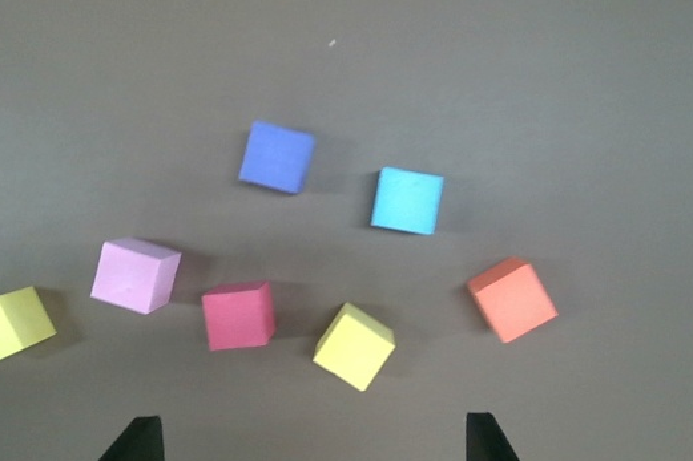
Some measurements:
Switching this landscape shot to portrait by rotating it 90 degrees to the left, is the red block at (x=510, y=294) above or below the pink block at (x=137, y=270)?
above
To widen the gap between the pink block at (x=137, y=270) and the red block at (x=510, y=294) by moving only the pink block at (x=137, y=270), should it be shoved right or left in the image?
left
